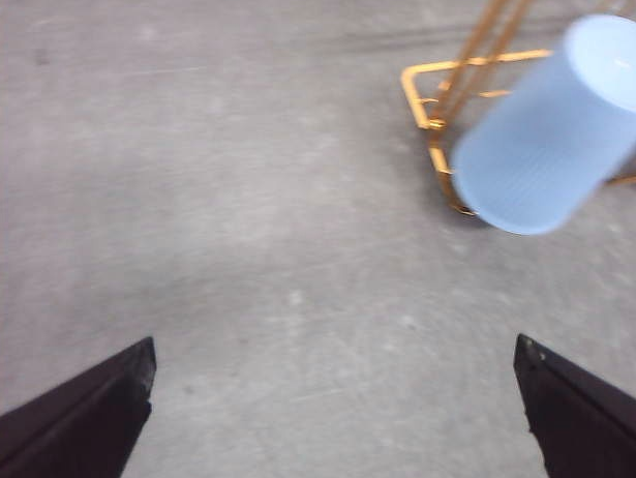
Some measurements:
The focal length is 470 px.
the spot at pixel [219, 288] z distance from camera: 30.9 cm
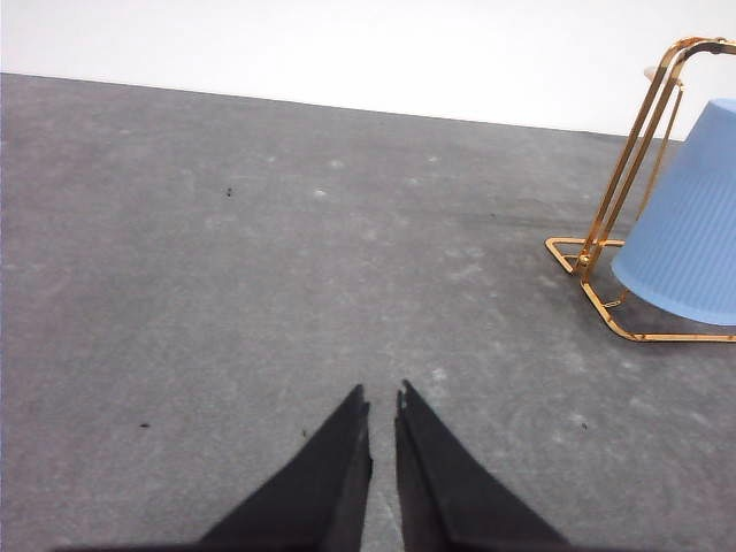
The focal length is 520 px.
the spot at pixel [170, 66] z distance from camera: 64.7 cm
